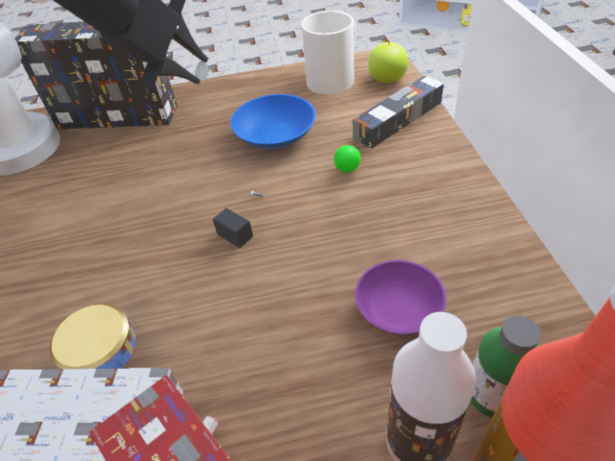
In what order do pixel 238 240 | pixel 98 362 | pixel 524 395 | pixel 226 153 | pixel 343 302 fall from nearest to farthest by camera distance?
1. pixel 524 395
2. pixel 98 362
3. pixel 343 302
4. pixel 238 240
5. pixel 226 153

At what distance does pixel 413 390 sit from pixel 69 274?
1.612 ft

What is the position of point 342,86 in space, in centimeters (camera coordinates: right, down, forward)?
(6.3, -25.8, 89.4)

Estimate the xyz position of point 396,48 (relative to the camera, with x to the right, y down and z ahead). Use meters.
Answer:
(0.154, -0.316, 0.865)

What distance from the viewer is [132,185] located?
76.7 centimetres

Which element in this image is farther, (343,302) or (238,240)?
(238,240)

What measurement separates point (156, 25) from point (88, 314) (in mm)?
325

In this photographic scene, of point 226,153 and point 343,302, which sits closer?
point 343,302

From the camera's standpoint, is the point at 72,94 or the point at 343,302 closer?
the point at 343,302

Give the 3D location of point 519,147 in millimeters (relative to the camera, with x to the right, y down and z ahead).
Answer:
(391, -154, 921)

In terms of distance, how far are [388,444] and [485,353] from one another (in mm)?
123

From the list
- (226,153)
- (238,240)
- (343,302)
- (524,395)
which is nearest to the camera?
(524,395)

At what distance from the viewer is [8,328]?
601 millimetres

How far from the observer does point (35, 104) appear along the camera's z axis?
2.266 m

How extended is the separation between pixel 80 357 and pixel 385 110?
0.551 m

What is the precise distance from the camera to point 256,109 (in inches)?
33.36

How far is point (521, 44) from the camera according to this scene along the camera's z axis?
850 millimetres

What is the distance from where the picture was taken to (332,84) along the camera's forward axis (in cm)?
88.4

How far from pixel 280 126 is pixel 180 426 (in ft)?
1.941

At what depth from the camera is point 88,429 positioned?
0.452m

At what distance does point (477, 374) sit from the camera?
462 mm

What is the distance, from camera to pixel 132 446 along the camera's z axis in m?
0.326

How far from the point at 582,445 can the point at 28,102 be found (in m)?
2.562
